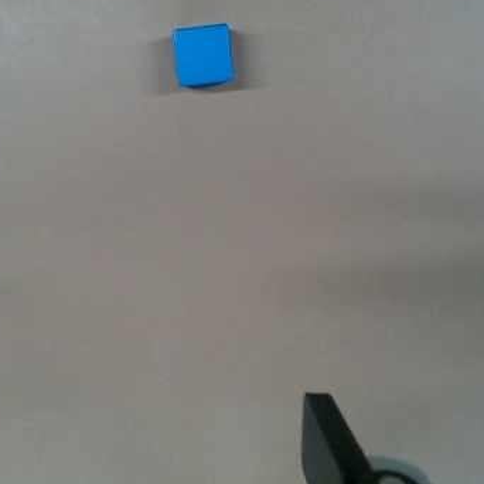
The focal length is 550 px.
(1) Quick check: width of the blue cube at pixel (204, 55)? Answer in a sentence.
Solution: The physical width of the blue cube at pixel (204, 55) comes out to 0.051 metres.
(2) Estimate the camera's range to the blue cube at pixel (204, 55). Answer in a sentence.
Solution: The range from the camera to the blue cube at pixel (204, 55) is 0.481 metres.
